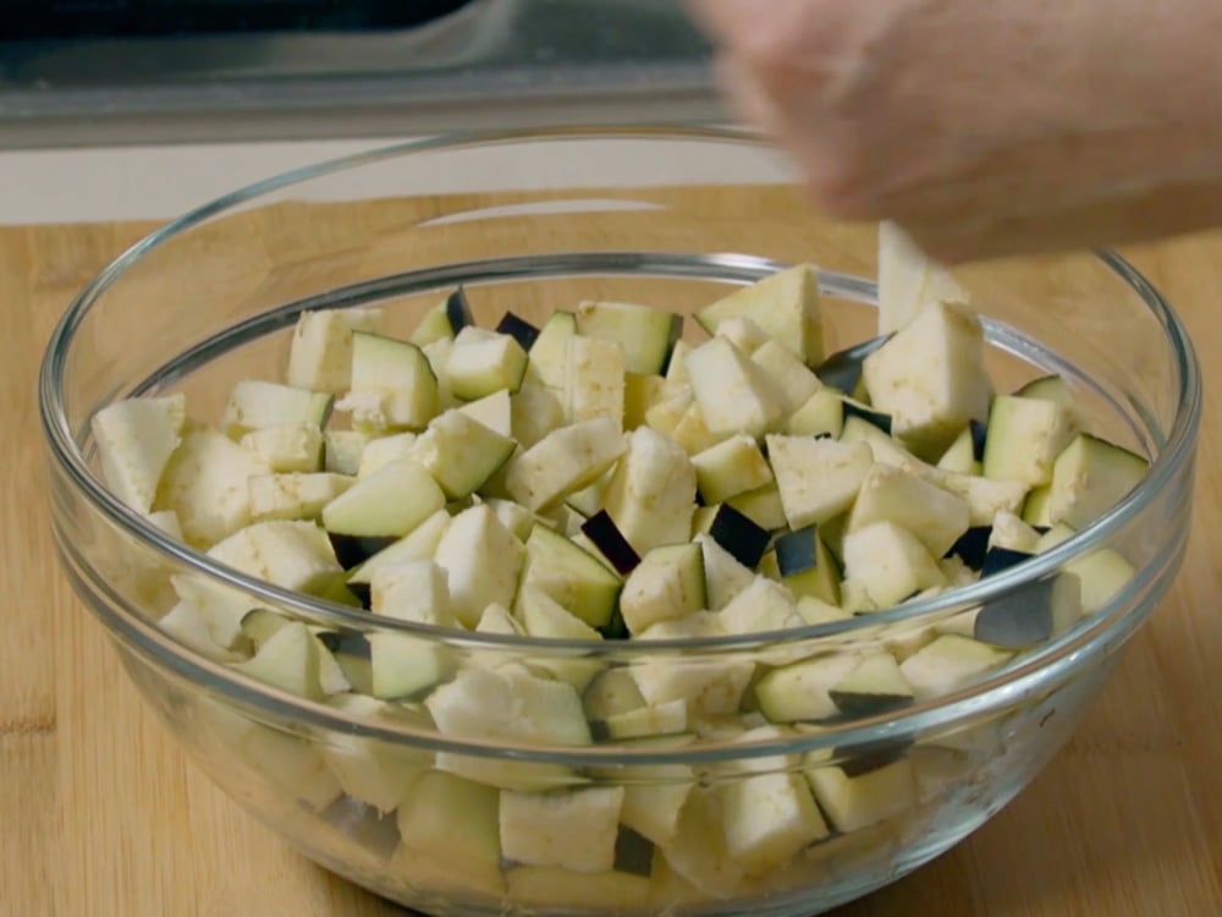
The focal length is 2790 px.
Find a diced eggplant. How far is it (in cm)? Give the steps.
Pixel: (931, 378)
Opposite edges: (913, 451), (951, 303)
Span in pixels = sqrt((951 - 913)^2 + (451 - 303)^2) = 153 px
Real span ≈ 3.5 cm
Distance = focal length * real span / span in pixels = 2790 * 3.5 / 153 = 63.8 cm
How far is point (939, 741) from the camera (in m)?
0.55
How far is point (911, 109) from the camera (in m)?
0.49
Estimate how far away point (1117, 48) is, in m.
0.48
